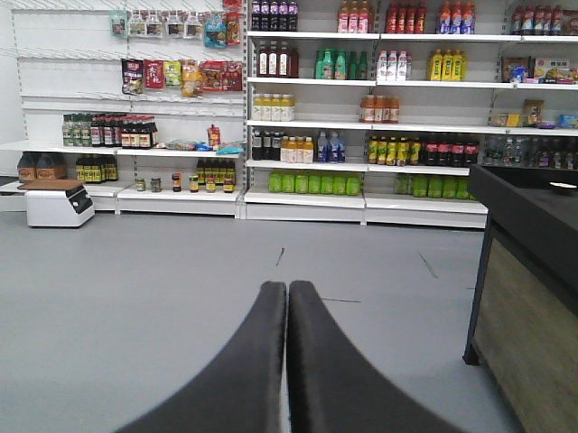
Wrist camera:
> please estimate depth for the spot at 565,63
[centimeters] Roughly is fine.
310 centimeters.
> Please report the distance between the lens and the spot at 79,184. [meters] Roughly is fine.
3.15 meters.
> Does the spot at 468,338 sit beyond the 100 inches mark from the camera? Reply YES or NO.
NO.
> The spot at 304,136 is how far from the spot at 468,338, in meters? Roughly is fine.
1.91 meters.
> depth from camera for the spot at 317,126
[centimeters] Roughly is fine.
314 centimeters.
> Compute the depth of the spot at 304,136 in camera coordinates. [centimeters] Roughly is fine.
321 centimeters.
